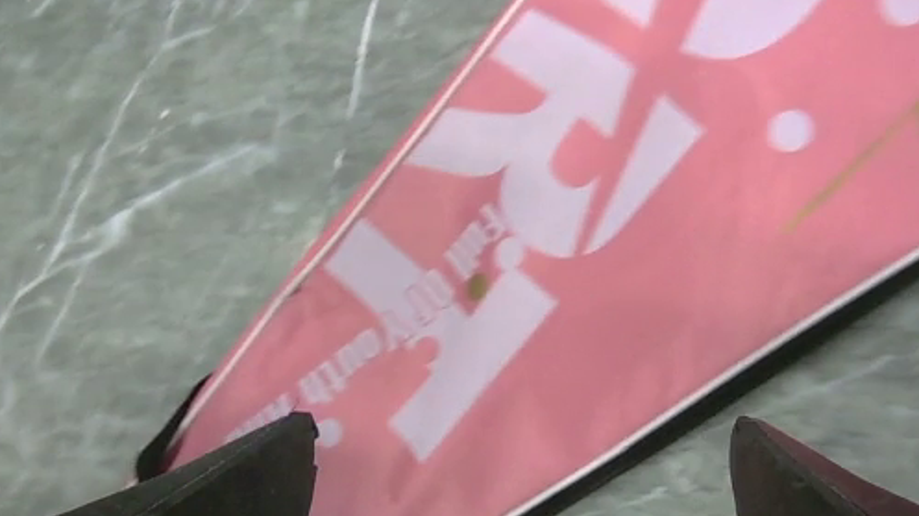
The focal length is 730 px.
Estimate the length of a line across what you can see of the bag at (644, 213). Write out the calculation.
Actual span ≈ 18.7 cm
Edges: (507, 9), (754, 376)
Span in pixels = √((754 - 507)² + (376 - 9)²) = 442 px
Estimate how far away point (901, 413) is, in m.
0.286
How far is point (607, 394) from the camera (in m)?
0.274
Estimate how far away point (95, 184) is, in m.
0.367
